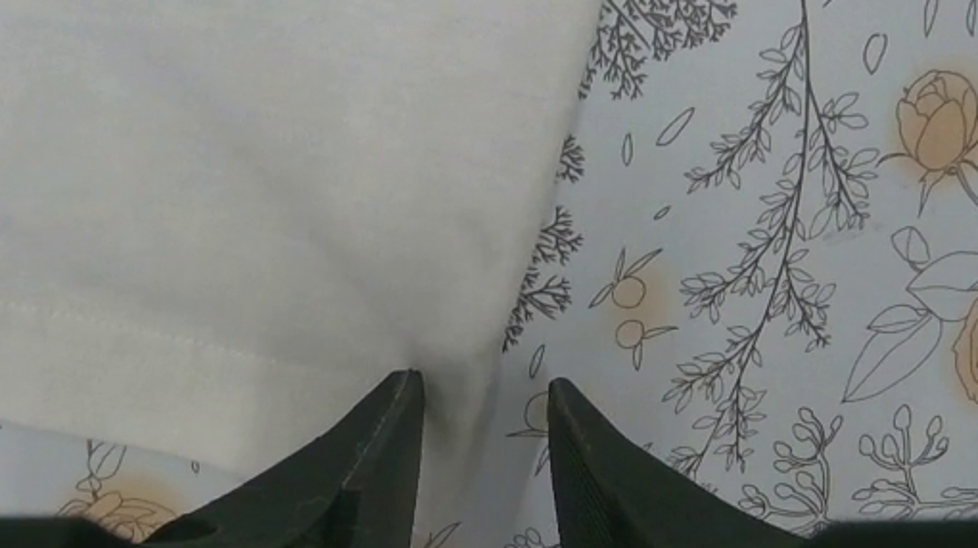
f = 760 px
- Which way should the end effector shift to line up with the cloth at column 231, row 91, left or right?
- left
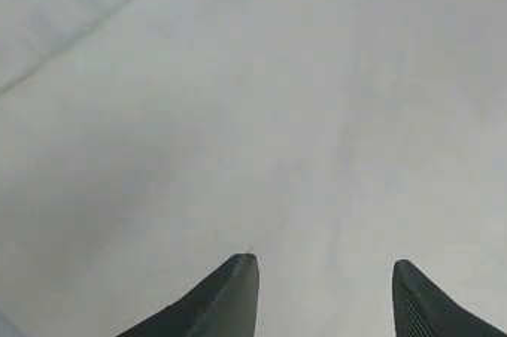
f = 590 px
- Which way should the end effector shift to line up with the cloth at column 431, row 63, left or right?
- right
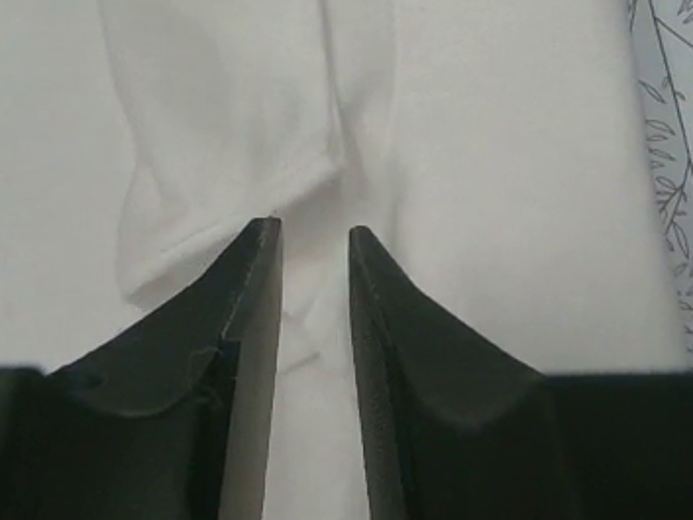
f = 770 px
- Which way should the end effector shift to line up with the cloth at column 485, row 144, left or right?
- right
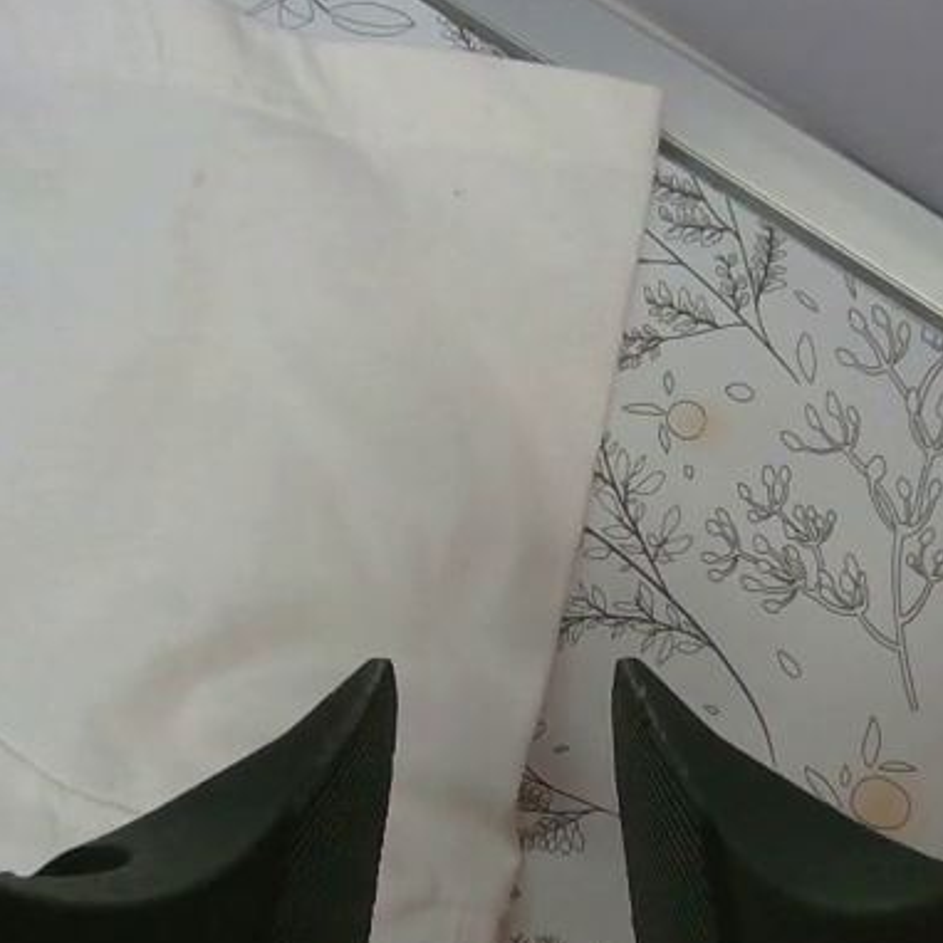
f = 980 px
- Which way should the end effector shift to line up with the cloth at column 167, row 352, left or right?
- left
